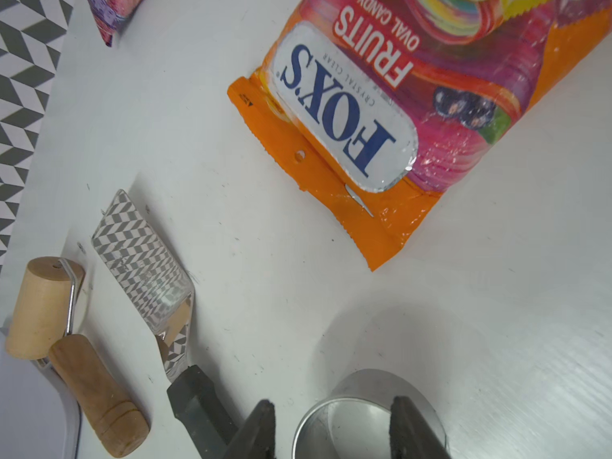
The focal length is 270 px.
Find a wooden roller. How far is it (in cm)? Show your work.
Pixel: (42, 309)
Edge pixels: (22, 282), (114, 456)
Size in pixels = √((114 − 22)² + (456 − 282)²) = 197 px
True size ≈ 16.7 cm
Depth = focal length × true size / size in pixels = 270 × 16.7 / 197 = 22.9 cm
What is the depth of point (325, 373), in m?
0.154
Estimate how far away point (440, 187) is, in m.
0.115
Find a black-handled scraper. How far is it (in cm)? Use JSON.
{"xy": [142, 256], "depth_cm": 20.9}
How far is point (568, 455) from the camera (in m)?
0.110
